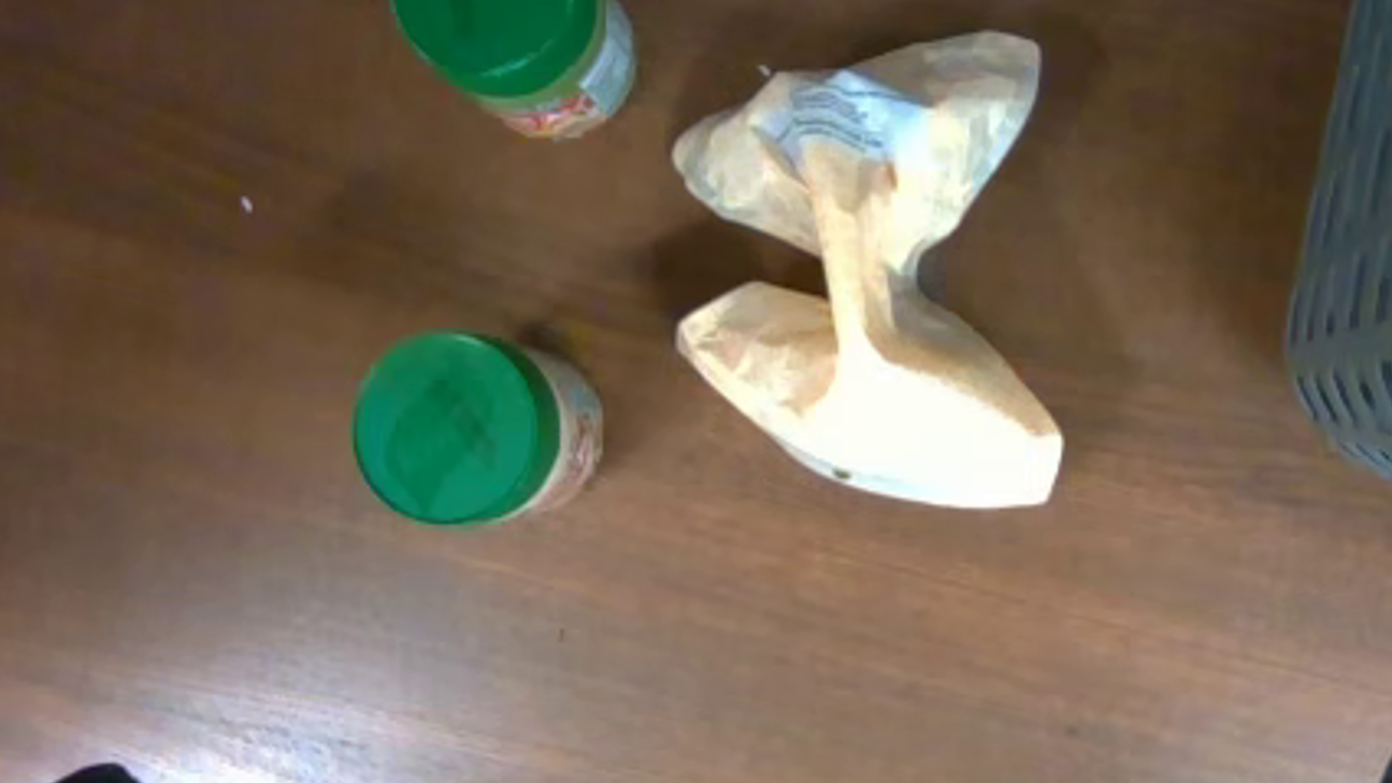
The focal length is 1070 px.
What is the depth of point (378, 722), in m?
0.444
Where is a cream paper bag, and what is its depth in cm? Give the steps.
Position in the image: (849, 165)
Edges: (852, 70), (874, 489)
Size in pixels = sqrt((874 - 852)**2 + (489 - 70)**2) = 420 px
Real size ~ 14.9 cm
Distance = focal length * real size / size in pixels = 1070 * 14.9 / 420 = 38.0 cm
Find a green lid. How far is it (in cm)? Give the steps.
Position in the image: (456, 401)
Edges: (355, 429), (558, 429)
Size in pixels = 558 - 355 = 203 px
Real size ~ 6.8 cm
Distance = focal length * real size / size in pixels = 1070 * 6.8 / 203 = 35.8 cm
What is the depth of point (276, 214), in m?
0.448
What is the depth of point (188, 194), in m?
0.452
